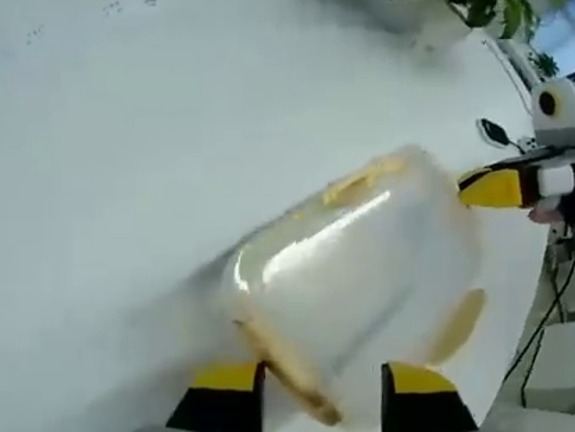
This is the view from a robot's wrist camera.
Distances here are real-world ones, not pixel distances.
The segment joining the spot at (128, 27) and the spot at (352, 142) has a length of 24.9 cm.
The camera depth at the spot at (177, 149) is 19.3 cm.
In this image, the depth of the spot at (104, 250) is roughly 15.3 cm.
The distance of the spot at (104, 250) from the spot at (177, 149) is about 8.4 cm.
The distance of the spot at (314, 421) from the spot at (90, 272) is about 17.3 cm.
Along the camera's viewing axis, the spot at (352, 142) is 26.4 cm out.
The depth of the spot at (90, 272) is 14.5 cm.
